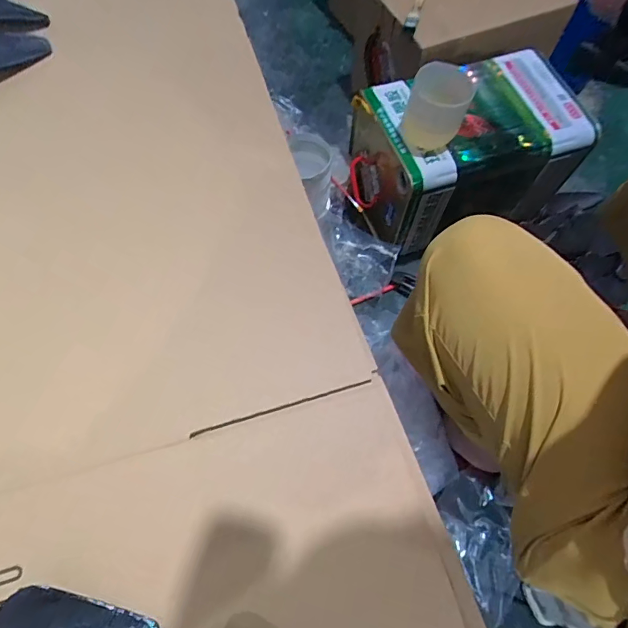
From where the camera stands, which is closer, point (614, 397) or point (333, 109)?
point (614, 397)

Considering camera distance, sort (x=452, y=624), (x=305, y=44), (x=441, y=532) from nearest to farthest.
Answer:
1. (x=452, y=624)
2. (x=441, y=532)
3. (x=305, y=44)

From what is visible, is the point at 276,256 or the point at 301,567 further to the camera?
the point at 276,256

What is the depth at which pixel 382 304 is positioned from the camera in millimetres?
827

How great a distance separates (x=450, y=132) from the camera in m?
0.67

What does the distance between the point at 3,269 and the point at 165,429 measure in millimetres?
219

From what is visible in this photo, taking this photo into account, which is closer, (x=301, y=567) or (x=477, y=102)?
(x=301, y=567)

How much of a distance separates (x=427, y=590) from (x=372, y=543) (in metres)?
0.05

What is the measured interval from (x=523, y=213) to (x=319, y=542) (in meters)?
0.87

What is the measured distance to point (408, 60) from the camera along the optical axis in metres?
0.86

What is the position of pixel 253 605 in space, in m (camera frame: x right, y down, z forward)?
(-0.041, 0.198, 0.289)

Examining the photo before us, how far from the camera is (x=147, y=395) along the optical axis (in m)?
0.34

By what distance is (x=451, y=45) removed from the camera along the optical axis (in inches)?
33.74

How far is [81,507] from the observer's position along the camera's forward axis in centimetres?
31.0

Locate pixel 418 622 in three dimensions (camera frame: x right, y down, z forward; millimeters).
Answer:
(71, 208, 287)

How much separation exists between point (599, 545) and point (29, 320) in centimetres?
51.2

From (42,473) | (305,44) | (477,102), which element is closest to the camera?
(42,473)

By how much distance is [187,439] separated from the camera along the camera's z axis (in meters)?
0.33

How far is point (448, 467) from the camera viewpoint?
641 millimetres

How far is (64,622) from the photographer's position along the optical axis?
0.27 metres

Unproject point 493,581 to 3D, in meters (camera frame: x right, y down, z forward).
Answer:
(0.266, 0.398, 0.632)

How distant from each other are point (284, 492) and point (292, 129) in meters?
0.80

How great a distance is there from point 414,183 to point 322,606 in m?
0.58
